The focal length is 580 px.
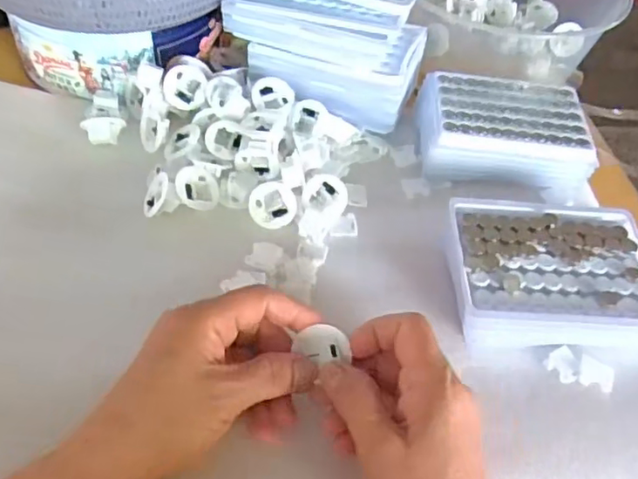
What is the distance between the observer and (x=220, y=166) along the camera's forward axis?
428mm

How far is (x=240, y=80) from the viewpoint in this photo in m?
0.473

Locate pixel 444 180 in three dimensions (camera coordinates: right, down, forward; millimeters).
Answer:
(98, -47, 461)

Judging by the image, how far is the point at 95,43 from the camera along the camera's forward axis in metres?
0.453

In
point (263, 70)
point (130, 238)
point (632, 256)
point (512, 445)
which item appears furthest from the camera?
point (263, 70)

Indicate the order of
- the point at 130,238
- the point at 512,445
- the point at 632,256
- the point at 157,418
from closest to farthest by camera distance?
the point at 157,418 → the point at 512,445 → the point at 632,256 → the point at 130,238

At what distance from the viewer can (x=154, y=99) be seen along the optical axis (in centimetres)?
45.8

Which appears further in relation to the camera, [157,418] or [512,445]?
[512,445]

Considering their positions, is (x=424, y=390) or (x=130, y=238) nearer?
(x=424, y=390)

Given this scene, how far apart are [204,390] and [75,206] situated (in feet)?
0.711

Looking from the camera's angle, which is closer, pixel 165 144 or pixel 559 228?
pixel 559 228

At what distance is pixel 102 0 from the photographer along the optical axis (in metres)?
0.393

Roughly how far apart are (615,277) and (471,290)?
0.321ft

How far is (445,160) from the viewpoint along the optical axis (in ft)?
1.490

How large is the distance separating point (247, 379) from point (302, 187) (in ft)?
0.583

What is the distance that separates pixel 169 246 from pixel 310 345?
0.516 ft

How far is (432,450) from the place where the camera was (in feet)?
0.853

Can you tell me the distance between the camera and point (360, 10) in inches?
17.11

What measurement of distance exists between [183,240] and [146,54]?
0.509 feet

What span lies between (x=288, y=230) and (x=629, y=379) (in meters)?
0.240

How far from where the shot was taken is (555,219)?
0.396 m

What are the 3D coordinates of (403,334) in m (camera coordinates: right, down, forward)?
(0.043, 0.048, 0.295)

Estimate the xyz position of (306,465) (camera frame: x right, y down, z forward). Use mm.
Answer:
(-7, 123, 318)
